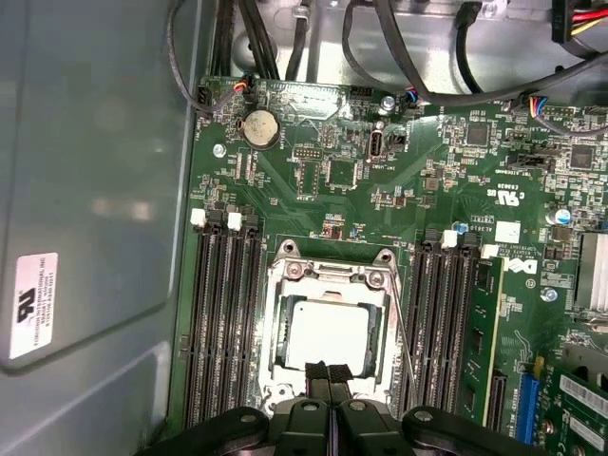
How much distance separates the camera from the motherboard located at x=313, y=172?
Answer:
roughly 0.216 m
The closed cpu cover located at x=329, y=274 is less than 0.1 m from camera, true? Return a boolean.
Answer:
false
What's the extra depth of point x=531, y=347 beyond point x=70, y=249?
Answer:
roughly 0.082 m
